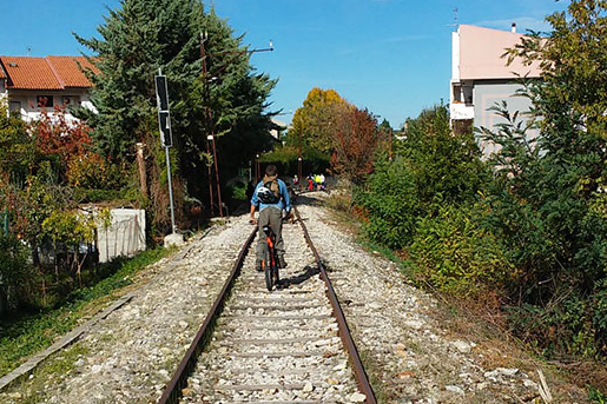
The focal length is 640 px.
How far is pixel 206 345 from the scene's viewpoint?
758 centimetres

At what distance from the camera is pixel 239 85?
31.1 m

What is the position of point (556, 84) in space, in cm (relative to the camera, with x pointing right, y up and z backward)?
(390, 181, -983)

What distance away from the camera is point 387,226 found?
1812 cm

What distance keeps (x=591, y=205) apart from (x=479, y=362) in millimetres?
3077

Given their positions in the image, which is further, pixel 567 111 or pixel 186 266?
pixel 186 266

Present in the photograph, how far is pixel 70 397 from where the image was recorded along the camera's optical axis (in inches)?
251

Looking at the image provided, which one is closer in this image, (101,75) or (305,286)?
(305,286)

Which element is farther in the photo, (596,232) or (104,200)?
(104,200)

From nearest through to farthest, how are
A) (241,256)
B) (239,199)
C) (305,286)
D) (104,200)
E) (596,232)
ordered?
1. (596,232)
2. (305,286)
3. (241,256)
4. (104,200)
5. (239,199)

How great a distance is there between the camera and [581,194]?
365 inches

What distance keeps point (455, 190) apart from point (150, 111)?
41.5 feet

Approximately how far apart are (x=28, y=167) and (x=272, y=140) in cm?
1317

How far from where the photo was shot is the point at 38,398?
6.45 metres

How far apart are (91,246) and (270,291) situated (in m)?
6.24

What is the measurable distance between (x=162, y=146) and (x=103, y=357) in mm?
12890

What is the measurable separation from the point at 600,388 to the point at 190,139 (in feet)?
69.2

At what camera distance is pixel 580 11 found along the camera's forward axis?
9505 mm

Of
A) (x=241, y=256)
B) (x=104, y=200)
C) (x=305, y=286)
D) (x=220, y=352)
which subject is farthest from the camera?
(x=104, y=200)

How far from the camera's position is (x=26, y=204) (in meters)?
12.5

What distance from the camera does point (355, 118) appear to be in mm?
38701

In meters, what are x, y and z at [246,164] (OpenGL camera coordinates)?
(-3.23, 2.15, -36.71)

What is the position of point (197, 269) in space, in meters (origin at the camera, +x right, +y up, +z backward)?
(-2.13, -1.35, -12.87)
